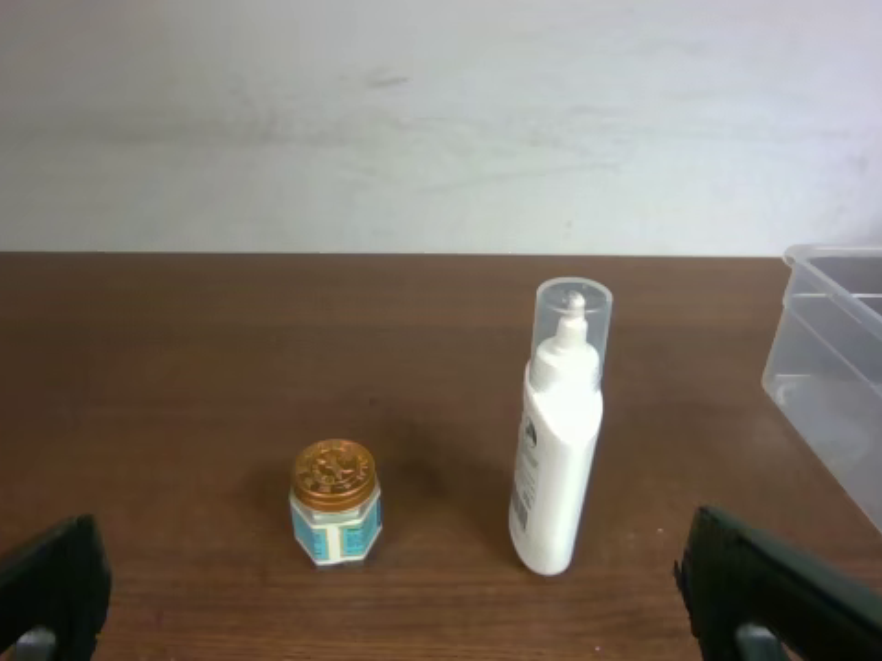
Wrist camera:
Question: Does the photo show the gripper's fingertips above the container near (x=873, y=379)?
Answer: No.

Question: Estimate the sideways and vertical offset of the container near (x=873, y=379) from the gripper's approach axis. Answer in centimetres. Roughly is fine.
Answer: The alignment correction needed for the container near (x=873, y=379) in the gripper's own frame is 25 cm right and 9 cm down.

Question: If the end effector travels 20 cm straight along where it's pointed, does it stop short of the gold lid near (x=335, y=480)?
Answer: no

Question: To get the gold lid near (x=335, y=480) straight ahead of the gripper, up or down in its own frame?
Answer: For pointing at the gold lid near (x=335, y=480), the required vertical shift in the gripper's frame is down.

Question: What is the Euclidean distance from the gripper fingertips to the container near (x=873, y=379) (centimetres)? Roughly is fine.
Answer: Something like 33 cm.

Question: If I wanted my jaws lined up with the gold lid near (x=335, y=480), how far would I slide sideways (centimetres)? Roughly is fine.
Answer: 3 cm left to line up with the gold lid near (x=335, y=480).

